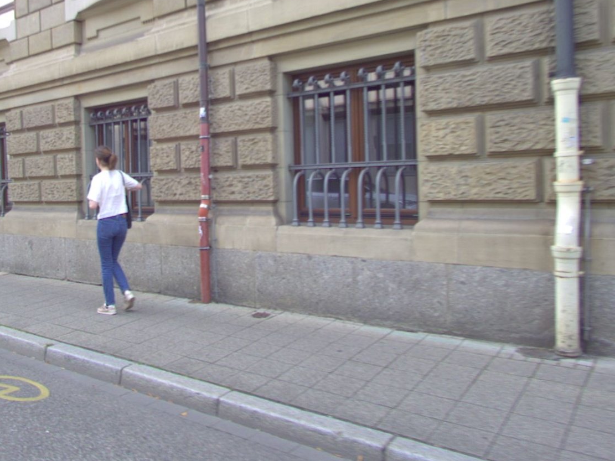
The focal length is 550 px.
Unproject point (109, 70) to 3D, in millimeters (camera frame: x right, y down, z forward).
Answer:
(-2686, -2109, 7078)

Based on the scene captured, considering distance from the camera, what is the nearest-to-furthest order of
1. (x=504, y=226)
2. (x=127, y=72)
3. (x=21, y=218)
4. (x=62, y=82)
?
(x=504, y=226), (x=127, y=72), (x=62, y=82), (x=21, y=218)

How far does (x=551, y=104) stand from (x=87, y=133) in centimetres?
596

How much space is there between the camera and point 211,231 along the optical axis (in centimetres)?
628

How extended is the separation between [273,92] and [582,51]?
281 centimetres

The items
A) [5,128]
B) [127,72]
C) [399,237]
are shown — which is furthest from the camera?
[5,128]

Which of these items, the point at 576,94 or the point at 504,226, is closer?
the point at 576,94

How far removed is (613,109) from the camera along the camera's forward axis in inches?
175

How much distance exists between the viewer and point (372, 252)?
17.7 ft

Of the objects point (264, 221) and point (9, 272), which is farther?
point (9, 272)

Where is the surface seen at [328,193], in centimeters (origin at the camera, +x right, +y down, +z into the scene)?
(21, -39, 604)

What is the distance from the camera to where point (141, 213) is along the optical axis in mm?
6051

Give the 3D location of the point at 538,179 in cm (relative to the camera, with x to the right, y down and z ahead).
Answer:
(180, -40, 475)

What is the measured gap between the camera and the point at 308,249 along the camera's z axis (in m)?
5.74

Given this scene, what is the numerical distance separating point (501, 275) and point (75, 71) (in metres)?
6.05

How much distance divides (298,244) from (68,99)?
4400 mm

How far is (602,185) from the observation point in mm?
4496

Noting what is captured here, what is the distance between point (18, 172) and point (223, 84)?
4.45 m

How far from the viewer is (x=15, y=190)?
850cm

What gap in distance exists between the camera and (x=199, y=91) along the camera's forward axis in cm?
635

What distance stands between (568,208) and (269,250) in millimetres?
2753

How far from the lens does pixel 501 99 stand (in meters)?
4.80

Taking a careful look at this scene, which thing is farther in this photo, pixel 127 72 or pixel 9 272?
pixel 9 272
